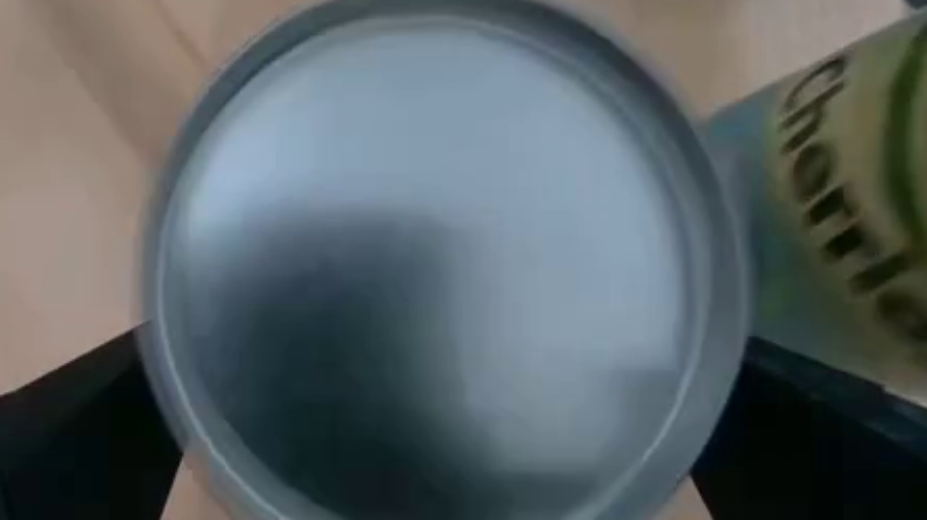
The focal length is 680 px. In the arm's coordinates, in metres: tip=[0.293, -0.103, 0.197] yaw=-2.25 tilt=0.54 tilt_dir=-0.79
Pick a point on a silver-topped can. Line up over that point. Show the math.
Silver-topped can: at (439, 264)
Where the gripper would land: (439, 332)
Error right in the picture ≈ -0.004 m
Error up in the picture ≈ 0.008 m
Picture right, in the arm's axes = (cos(yaw), sin(yaw)) = (cos(-2.25), sin(-2.25)) = (-0.628, -0.778)
Picture up, in the arm's axes = (-sin(yaw), cos(yaw)) = (0.778, -0.628)
Move = error right × picture right + error up × picture up = -0.004 × (-0.628, -0.778) + 0.008 × (0.778, -0.628) = (0.009, -0.002) m
New position = tip + move = (0.293, -0.103) + (0.009, -0.002) = (0.302, -0.105) m
Length of the move = √(0.009² + (-0.002)²) = 0.009 m
Lined up before the move (within 0.02 m)? 0.009 < 0.02, so yes
